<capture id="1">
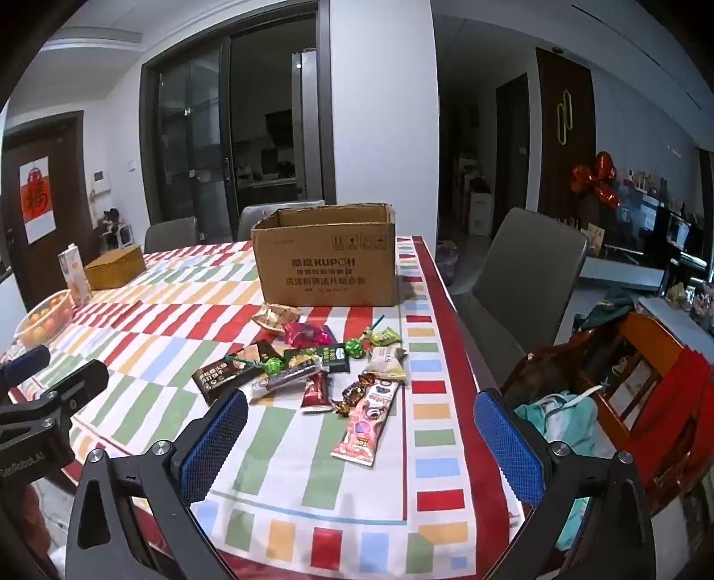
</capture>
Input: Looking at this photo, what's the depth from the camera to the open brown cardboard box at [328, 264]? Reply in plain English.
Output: I'd estimate 43.2 centimeters.
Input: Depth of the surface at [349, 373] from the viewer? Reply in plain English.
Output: About 33.9 centimeters from the camera.
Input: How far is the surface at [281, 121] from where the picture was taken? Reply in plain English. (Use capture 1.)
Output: I'd estimate 300.6 centimeters.
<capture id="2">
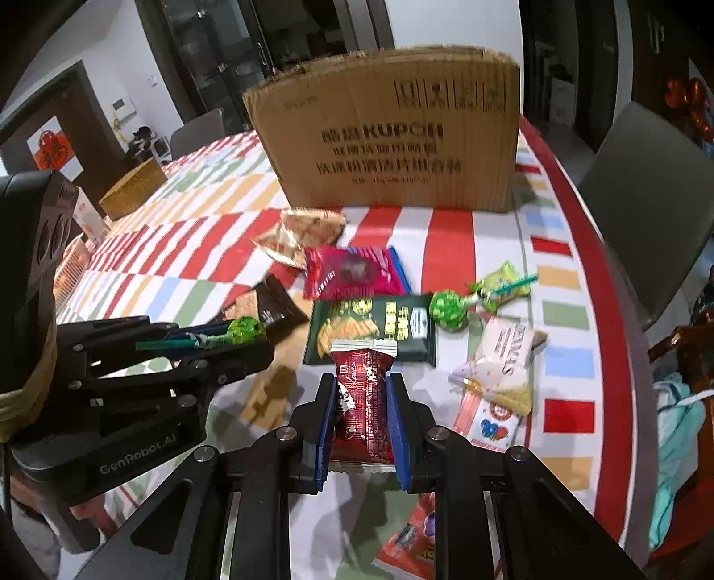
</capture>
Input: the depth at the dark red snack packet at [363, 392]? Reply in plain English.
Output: Roughly 11.3 centimeters from the viewpoint.
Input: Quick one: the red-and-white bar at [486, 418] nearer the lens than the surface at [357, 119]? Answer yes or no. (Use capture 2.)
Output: yes
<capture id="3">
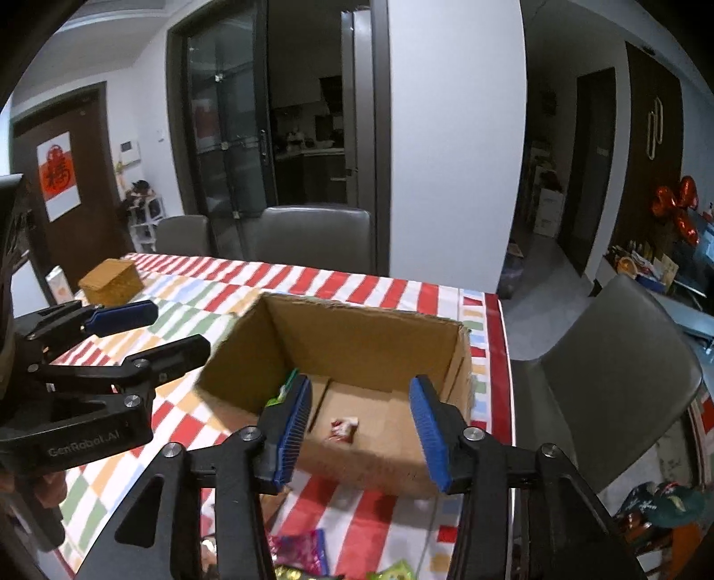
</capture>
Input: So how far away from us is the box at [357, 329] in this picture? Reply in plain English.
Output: 30.1 centimeters or so.
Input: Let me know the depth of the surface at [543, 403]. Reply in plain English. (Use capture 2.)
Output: Estimated at 13.4 centimeters.
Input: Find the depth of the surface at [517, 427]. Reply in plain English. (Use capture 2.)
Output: Close to 13.0 centimeters.
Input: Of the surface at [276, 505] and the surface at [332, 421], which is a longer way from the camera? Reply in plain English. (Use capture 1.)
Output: It would be the surface at [332, 421].
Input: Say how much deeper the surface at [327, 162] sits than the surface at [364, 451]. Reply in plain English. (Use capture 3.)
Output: 293.4 centimeters farther.
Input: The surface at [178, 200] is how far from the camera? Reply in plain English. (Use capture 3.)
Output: 164.6 centimeters.
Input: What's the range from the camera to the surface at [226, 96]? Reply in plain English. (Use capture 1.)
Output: Close to 126.4 centimeters.
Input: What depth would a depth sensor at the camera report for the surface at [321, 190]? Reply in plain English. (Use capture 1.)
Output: Roughly 159.1 centimeters from the viewpoint.
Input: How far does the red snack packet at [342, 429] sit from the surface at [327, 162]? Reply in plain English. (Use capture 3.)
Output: About 343.9 centimeters.
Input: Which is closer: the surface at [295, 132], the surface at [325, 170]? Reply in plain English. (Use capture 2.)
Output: That's the surface at [295, 132].
